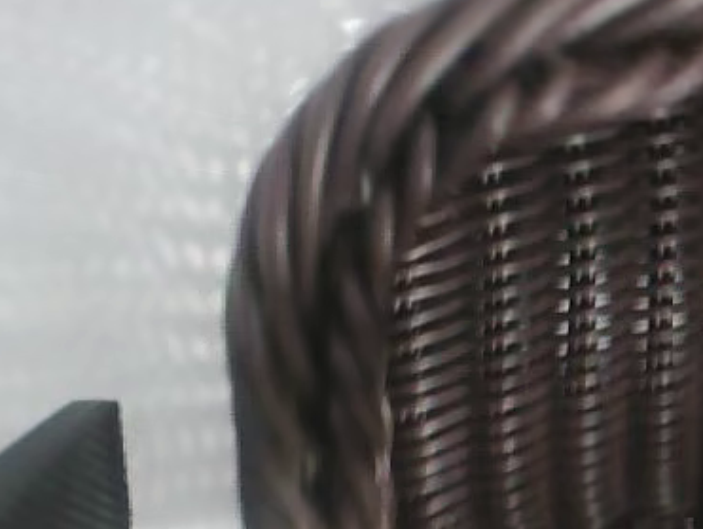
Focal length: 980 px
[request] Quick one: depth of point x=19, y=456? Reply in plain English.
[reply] Around 10 cm.
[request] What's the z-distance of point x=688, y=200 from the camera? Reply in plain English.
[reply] About 23 cm from the camera.
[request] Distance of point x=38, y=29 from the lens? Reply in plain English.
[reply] That's 20 cm.
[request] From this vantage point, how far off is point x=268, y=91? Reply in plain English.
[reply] Looks like 22 cm.
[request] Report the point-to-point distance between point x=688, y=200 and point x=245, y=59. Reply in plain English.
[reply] That's roughly 11 cm.
